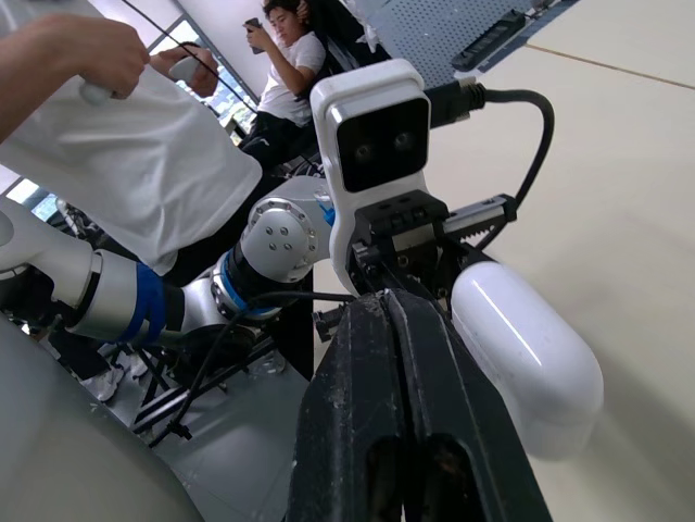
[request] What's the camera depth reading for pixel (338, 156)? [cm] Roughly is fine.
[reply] 18 centimeters
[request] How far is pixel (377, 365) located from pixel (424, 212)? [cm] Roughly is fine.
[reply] 13 centimeters
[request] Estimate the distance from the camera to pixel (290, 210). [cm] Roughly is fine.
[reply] 29 centimeters
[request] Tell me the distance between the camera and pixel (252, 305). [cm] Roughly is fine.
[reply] 34 centimeters
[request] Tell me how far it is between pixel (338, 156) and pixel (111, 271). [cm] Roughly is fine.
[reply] 23 centimeters
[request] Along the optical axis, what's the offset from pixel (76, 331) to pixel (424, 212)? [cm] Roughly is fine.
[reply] -11 centimeters
